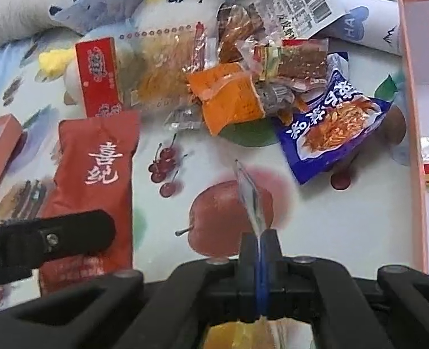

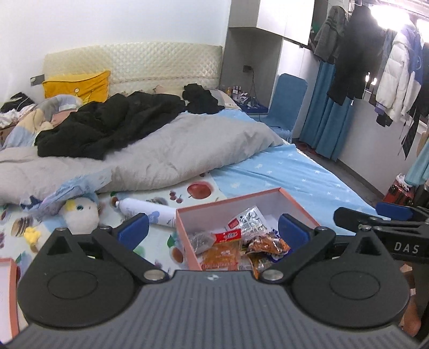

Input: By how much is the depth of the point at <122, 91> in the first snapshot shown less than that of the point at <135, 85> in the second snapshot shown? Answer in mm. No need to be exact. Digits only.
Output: 1190
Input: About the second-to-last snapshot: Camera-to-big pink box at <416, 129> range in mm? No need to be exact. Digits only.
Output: 232
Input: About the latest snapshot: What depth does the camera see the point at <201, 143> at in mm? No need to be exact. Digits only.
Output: 842
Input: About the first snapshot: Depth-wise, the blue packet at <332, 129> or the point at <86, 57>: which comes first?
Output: blue packet at <332, 129>
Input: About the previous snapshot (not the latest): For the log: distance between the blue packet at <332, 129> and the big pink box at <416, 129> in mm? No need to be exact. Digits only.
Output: 154
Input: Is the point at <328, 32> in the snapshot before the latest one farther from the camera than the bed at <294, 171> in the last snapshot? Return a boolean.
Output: false
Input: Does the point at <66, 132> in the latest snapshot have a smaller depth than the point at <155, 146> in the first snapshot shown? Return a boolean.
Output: false
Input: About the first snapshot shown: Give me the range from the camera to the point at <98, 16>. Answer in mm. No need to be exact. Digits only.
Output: 521
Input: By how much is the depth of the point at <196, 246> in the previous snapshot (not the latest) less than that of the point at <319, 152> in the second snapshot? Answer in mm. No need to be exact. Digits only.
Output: 1981
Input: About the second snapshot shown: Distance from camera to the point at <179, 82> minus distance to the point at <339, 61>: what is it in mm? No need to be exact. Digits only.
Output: 758
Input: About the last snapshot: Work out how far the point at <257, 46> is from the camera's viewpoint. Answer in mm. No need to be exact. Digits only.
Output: 1936
